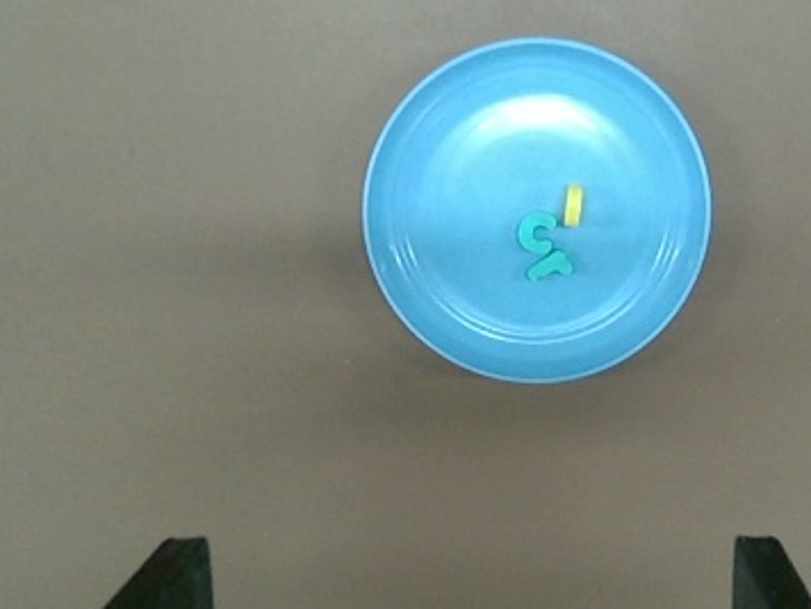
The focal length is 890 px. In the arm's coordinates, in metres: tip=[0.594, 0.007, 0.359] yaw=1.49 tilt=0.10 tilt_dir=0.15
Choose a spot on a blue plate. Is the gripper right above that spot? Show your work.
Blue plate: pixel (479, 281)
Where the gripper would land: (499, 215)
Error right in the image ≈ -0.013 m
Error up in the image ≈ -0.039 m
Image right, in the arm's axes = (cos(yaw), sin(yaw)) = (cos(1.49), sin(1.49)) = (0.081, 0.997)
Image up, in the arm's axes = (-sin(yaw), cos(yaw)) = (-0.997, 0.081)
Move = error right × image right + error up × image up = -0.013 × (0.081, 0.997) + (-0.039) × (-0.997, 0.081) = (0.038, -0.016) m
New position = tip + move = (0.594, 0.007) + (0.038, -0.016) = (0.632, -0.009) m
Distance to move = √(0.038² + (-0.016)²) = 0.041 m
Lined up (within 0.02 m)? 0.041 ≥ 0.02, so no
